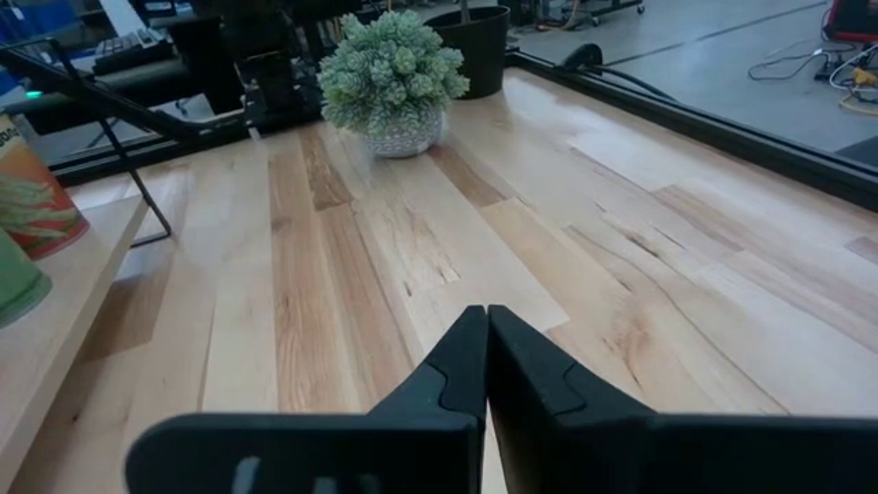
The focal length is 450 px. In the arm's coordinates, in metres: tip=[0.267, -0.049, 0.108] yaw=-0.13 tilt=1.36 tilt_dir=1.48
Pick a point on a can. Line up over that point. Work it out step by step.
Can: pixel (44, 224)
Spot straight below the gripper: below the image
Error right in the image: about -0.320 m
Error up in the image: about 0.208 m
Image right, in the arm's axes = (cos(yaw), sin(yaw)) = (cos(-0.13), sin(-0.13)) = (0.992, -0.130)
Image up, in the arm's axes = (-sin(yaw), cos(yaw)) = (0.130, 0.992)
Move = error right * image right + error up * image up = -0.320 * (0.992, -0.130) + 0.208 * (0.130, 0.992) = (-0.290, 0.248) m
Goal = tip + move = (0.267, -0.049) + (-0.290, 0.248) = (-0.023, 0.199) m
Length of the move = sqrt((-0.290)^2 + 0.248^2) = 0.382 m
Lined up already (within 0.02 m)? 0.382 >= 0.02, so no
